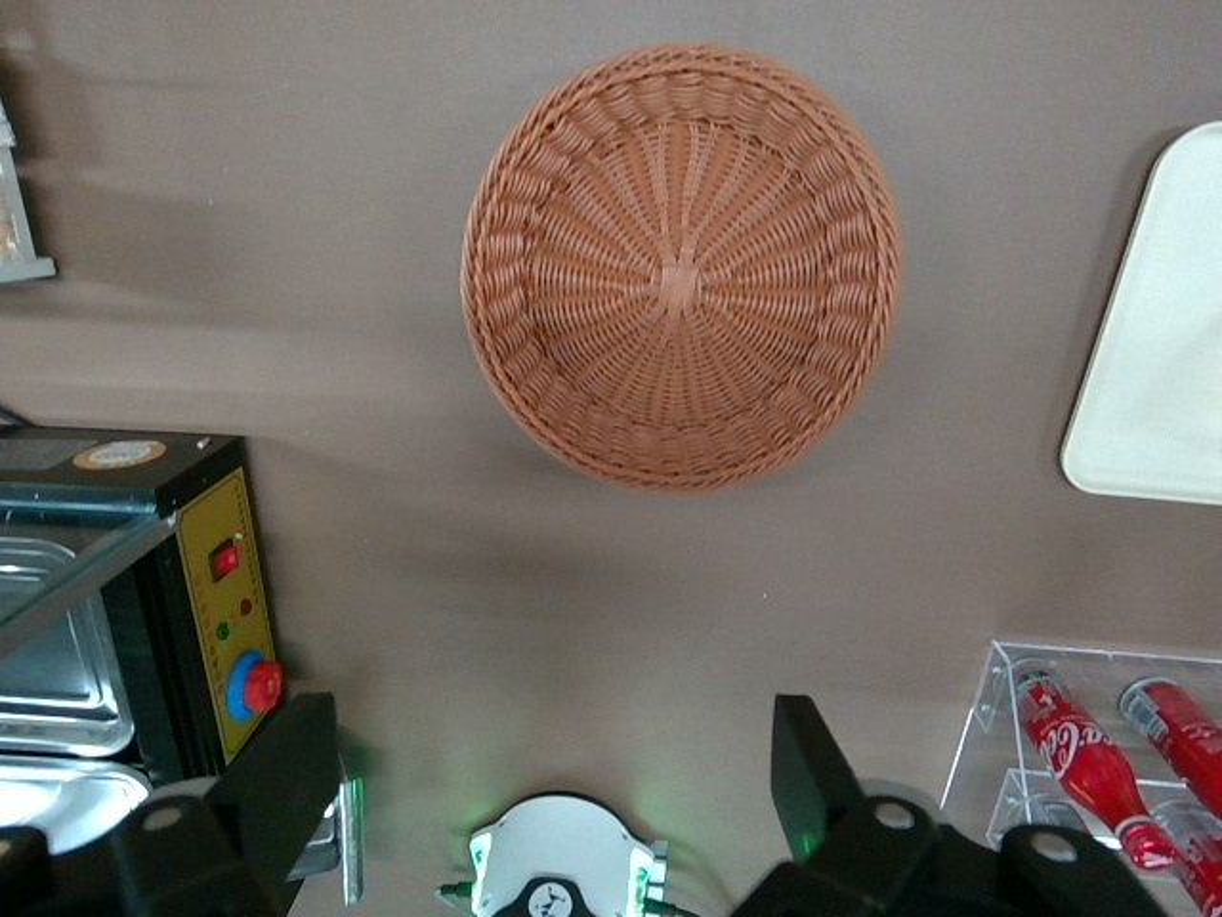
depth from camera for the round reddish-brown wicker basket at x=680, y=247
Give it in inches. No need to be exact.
Around 21 inches.

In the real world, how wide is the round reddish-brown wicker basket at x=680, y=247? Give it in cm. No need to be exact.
It measures about 29 centimeters.

